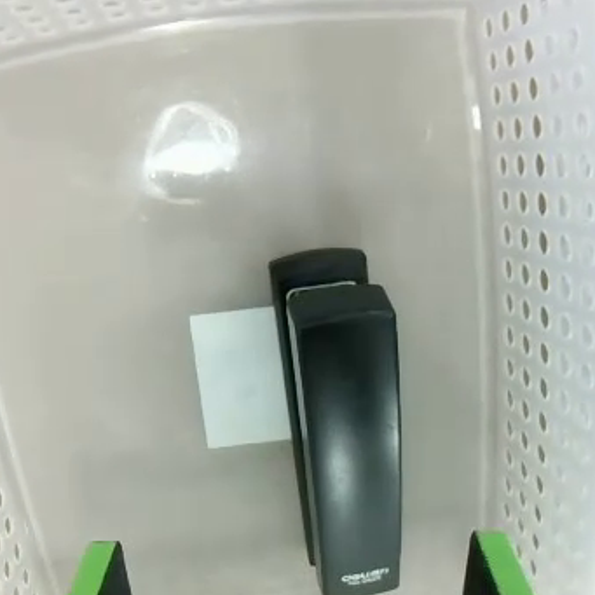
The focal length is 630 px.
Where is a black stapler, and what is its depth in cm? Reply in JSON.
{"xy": [339, 444], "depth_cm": 18.1}
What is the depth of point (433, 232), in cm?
21.4
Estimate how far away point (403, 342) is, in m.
0.225
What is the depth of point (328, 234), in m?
0.211
